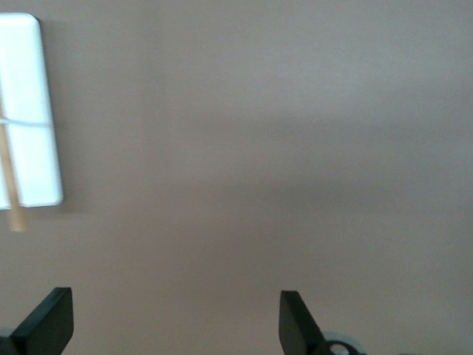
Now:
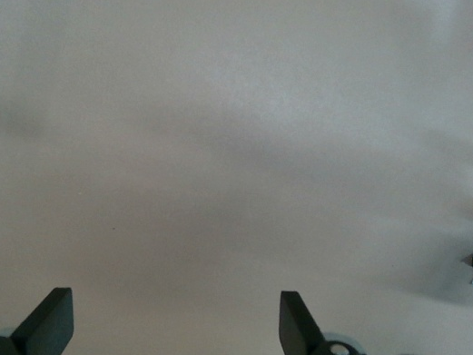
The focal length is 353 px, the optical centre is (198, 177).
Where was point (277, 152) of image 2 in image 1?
[356, 113]
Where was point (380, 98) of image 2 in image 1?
[436, 34]
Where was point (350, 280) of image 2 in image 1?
[469, 208]
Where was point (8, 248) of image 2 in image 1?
[170, 254]
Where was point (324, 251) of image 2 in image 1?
[431, 187]
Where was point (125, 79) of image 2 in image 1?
[218, 98]
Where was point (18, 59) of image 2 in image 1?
[142, 112]
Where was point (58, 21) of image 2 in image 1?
[161, 75]
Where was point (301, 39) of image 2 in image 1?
[346, 15]
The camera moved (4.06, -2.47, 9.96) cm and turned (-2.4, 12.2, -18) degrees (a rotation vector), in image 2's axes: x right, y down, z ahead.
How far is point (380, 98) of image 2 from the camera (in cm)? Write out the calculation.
Match in image 1: (436, 34)
Lens distortion: small
Corrected for the turn = (436, 34) rotated by (2.4, -12.2, 18) degrees = (372, 96)
Shift in x = 372 − 380 = -8 px, too small to triangulate
Depth by eye ≈ 47.4 cm
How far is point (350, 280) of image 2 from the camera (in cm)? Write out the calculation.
Match in image 1: (469, 208)
Lens distortion: small
Corrected for the turn = (469, 208) rotated by (2.4, -12.2, 18) degrees = (348, 252)
Shift in y = 252 − 280 = -28 px
Pixels from centre = 252 − 177 = 75 px
Depth = (focal length × move down − pixels from centre × move ahead) ÷ shift = (353 × (-2.47) − 75 × 9.96) ÷ (-28) = (-871.91 − 747) ÷ (-28) = -1618.91 ÷ (-28) = 57.8 cm
